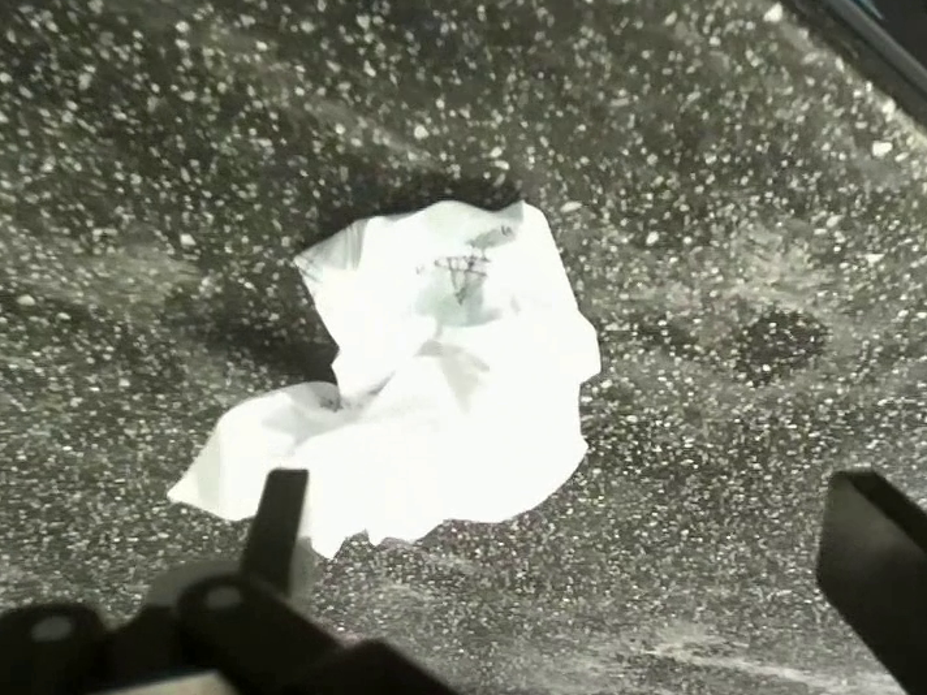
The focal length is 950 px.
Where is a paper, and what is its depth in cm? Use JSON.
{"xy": [440, 439], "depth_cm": 24.5}
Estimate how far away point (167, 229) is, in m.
0.246
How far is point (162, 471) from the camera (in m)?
0.333
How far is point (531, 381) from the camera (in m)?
0.243
